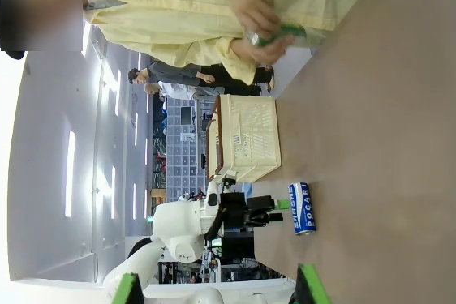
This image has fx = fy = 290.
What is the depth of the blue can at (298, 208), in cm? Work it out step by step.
Real size ≈ 4.9 cm
Edge pixels: (291, 210), (311, 206)
Apparent size = sqrt((311 - 291)^2 + (210 - 206)^2) = 20 px
Depth = focal length * real size / apparent size = 290 * 4.9 / 20 = 71.0 cm
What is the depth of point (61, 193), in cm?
258.0
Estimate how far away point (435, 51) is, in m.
0.27
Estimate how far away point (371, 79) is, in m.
0.43
